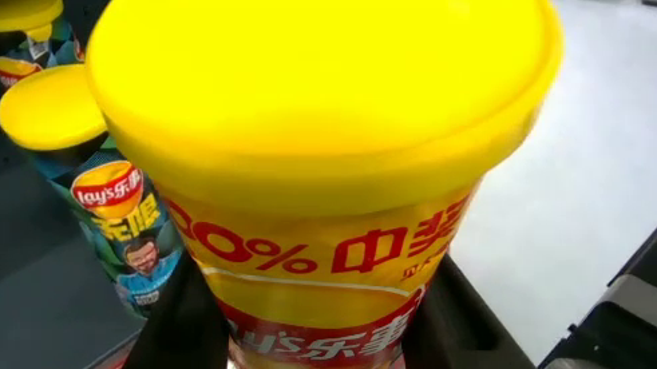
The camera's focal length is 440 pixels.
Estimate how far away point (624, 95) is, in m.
1.969
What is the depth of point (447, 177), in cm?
4.7
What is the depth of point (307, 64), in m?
0.052
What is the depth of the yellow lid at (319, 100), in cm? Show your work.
True size: about 5.1 cm
Edge pixels: (97, 100), (541, 100)
Apparent size = 541 - 97 = 444 px
Distance = focal length * true size / apparent size = 440 * 5.1 / 444 = 5.1 cm
